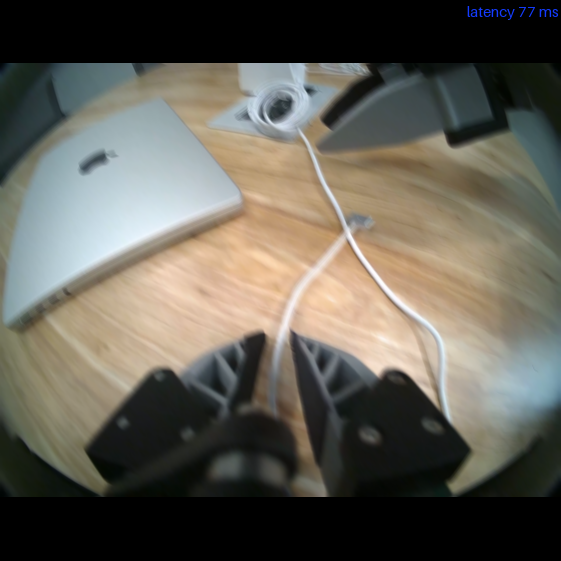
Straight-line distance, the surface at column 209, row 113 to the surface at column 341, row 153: 19.7 centimetres.
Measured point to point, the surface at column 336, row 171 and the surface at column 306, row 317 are 15.6 centimetres apart.
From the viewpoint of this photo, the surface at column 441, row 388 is 10.8 centimetres away.
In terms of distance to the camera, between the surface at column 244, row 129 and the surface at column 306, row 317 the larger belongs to the surface at column 244, row 129.
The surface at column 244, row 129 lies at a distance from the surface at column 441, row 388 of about 31.0 centimetres.
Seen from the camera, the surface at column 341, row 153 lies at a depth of 22.1 centimetres.
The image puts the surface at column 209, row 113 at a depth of 26.8 centimetres.
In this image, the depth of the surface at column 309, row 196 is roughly 18.5 centimetres.
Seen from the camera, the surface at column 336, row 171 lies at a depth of 20.5 centimetres.
